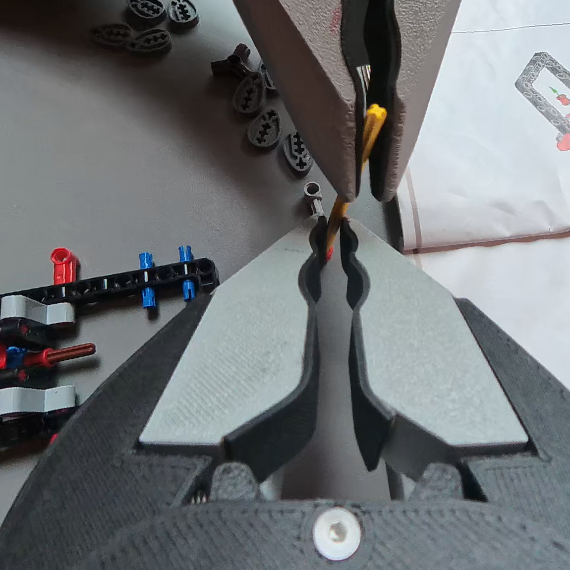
Compare the depth of the spot at [514, 45] and the spot at [376, 466]. Which is farther? Reply in plain English.
Of the two, the spot at [514, 45] and the spot at [376, 466], the farther is the spot at [514, 45].
If I'm looking through this camera, how far away is the spot at [167, 240] (cm)? Reply in plain English.
The camera depth at the spot at [167, 240] is 18.4cm.
The spot at [208, 265] — depth (cm)? Reply in plain English.
Along the camera's viewing axis, the spot at [208, 265] is 17.4cm out.
How much distance separates the camera from the spot at [395, 97] (cm)? Reply in plain English.
The range from the camera to the spot at [395, 97] is 9.0cm.
